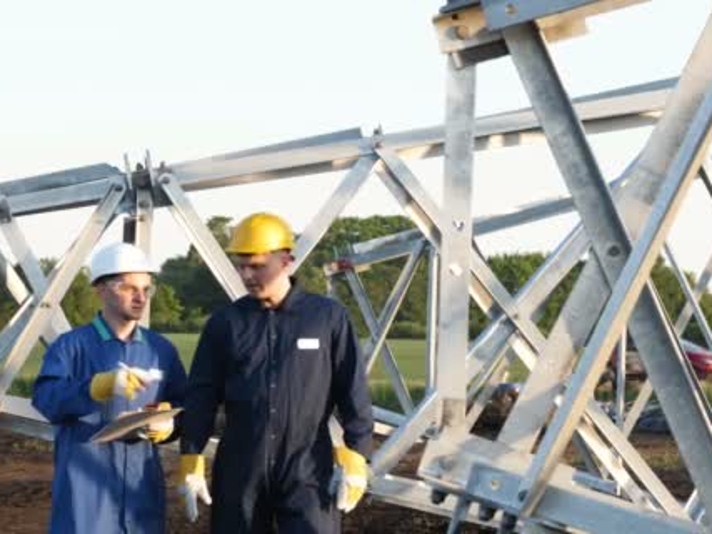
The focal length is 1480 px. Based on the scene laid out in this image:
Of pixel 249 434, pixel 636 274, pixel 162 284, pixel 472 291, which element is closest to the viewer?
pixel 636 274

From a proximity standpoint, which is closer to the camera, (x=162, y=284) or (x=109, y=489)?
(x=109, y=489)

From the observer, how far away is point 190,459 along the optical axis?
558cm

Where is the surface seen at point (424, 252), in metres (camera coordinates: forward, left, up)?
(10.09, -0.47, 0.10)

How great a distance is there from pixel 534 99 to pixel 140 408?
2.61 metres

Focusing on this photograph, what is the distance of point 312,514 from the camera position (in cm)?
533

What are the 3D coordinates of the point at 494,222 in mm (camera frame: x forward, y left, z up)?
(9738, -915, 292)

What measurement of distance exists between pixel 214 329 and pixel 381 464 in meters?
2.42

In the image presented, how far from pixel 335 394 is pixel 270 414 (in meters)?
0.30

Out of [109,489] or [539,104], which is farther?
[109,489]

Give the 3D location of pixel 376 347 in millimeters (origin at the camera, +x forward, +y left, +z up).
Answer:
(9596, -130, -525)

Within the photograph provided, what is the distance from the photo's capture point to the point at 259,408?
5.40 metres

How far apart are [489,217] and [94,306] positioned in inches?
1118

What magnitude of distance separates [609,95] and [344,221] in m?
37.6

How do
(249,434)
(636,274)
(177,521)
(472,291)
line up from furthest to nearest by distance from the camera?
(177,521), (472,291), (249,434), (636,274)

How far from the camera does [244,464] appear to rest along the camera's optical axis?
5.37 metres

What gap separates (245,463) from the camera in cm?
537

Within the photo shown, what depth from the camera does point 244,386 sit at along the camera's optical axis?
17.9 ft

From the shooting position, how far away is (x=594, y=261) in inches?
144

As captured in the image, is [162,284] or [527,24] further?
[162,284]

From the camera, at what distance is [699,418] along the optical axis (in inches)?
133

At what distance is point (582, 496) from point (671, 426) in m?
0.29

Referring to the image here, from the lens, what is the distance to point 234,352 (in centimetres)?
547
